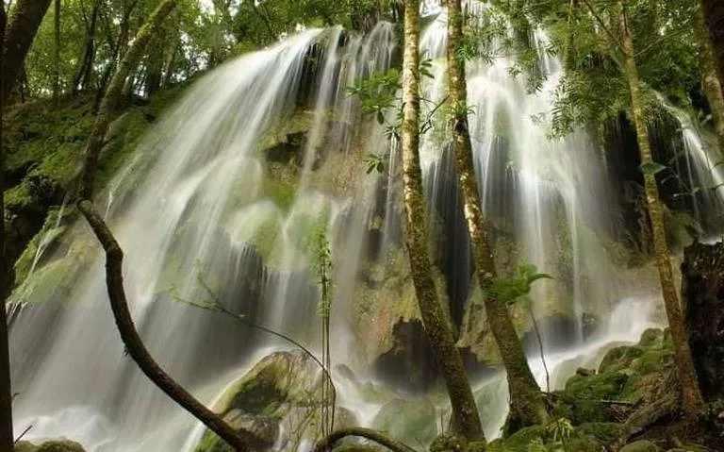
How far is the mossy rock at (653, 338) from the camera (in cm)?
724.2
